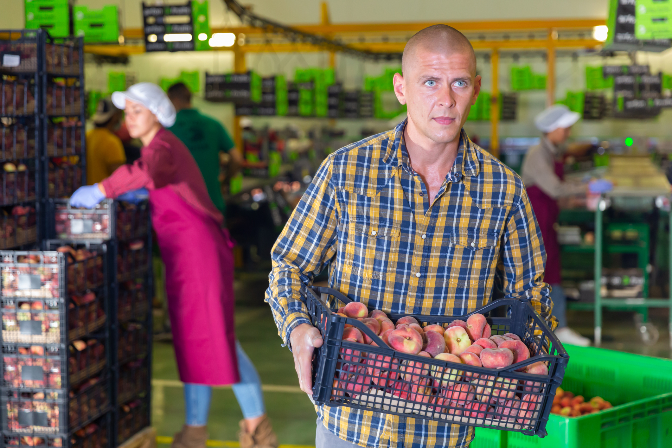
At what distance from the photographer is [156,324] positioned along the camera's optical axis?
648cm

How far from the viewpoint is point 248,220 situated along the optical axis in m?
7.76

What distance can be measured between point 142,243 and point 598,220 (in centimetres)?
408

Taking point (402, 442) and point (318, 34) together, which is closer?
point (402, 442)

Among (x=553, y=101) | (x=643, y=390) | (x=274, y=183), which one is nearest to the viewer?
(x=643, y=390)

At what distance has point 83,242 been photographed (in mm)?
3328

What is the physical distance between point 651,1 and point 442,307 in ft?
14.5

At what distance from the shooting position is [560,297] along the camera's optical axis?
5.68 meters

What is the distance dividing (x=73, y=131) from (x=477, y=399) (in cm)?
287

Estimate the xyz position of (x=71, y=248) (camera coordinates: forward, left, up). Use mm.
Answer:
(3246, 1269, -118)

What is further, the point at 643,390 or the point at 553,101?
the point at 553,101

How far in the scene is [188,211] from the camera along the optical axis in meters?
3.39

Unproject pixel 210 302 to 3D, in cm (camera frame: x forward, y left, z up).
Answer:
(339, 63, -39)

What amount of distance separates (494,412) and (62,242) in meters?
2.56

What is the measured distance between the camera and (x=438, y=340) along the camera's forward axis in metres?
1.51

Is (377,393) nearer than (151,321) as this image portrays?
Yes

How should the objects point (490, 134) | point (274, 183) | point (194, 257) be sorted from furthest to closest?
point (490, 134) → point (274, 183) → point (194, 257)

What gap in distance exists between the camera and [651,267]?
23.4ft

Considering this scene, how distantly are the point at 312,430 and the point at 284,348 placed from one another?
198cm

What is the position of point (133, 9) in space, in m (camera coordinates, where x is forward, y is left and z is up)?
(12.20, 3.65, 3.87)

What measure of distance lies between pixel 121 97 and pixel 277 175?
640 cm

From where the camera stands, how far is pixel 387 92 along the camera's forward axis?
14289 mm

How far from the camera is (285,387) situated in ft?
16.2
